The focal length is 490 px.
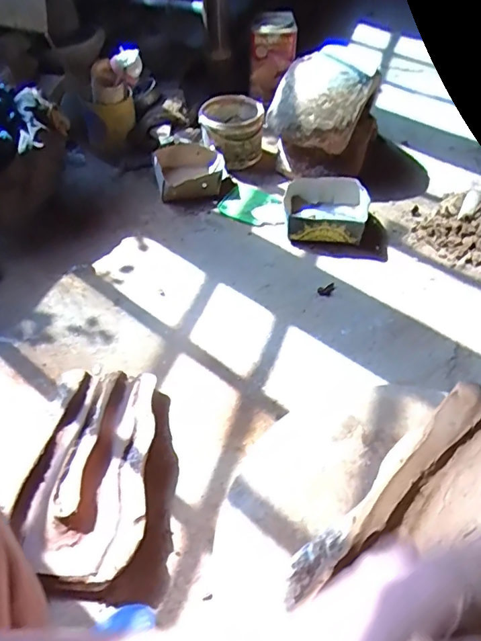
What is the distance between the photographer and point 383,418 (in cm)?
57.7

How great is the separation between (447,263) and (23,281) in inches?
38.38

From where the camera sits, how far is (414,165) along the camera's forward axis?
140.3 cm

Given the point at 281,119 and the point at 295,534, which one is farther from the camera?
the point at 281,119

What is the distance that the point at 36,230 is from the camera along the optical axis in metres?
1.23

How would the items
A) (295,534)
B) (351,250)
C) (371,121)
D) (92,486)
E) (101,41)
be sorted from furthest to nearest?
1. (101,41)
2. (371,121)
3. (351,250)
4. (92,486)
5. (295,534)

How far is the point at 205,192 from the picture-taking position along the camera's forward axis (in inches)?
51.58

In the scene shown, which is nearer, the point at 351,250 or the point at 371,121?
the point at 351,250

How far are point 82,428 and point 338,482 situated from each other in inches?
19.09

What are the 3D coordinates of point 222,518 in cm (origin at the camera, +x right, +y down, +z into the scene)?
(-1.9, 20.6, 51.5)

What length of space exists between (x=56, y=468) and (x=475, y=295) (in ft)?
3.00

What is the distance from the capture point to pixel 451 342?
100.5 centimetres

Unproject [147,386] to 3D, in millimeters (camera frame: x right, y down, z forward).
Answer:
(-168, 119, 892)

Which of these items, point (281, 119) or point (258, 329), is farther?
point (281, 119)

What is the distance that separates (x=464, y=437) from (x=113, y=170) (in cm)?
119.9

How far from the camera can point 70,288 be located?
1122 millimetres

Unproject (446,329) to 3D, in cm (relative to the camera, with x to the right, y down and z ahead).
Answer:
(43.5, 1.9, 104.4)

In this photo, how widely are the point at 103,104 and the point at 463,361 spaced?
3.550 feet

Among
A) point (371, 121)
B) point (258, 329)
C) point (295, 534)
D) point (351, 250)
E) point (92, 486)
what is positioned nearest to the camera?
point (295, 534)

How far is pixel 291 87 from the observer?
1273 millimetres

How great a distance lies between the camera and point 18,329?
106.6 cm

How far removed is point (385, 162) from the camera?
1473 millimetres

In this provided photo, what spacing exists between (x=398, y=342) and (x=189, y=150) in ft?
2.66
